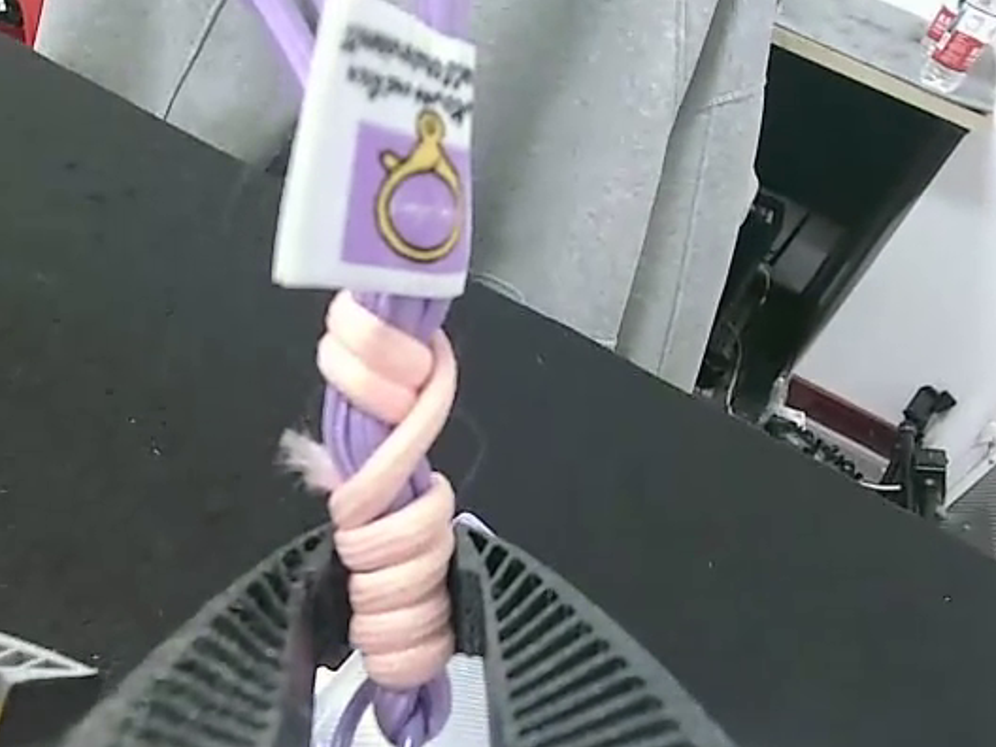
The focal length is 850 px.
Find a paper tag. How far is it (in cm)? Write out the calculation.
Location: (378, 195)
Opposite edges: (368, 290), (396, 8)
Apparent size = √((396 − 368)² + (290 − 8)²) = 283 px
Actual size ≈ 3.1 cm
Depth = focal length × actual size ÷ apparent size = 850 × 3.1 ÷ 283 = 9.3 cm
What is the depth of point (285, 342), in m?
0.40
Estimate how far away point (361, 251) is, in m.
0.10
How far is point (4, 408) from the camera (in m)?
0.33
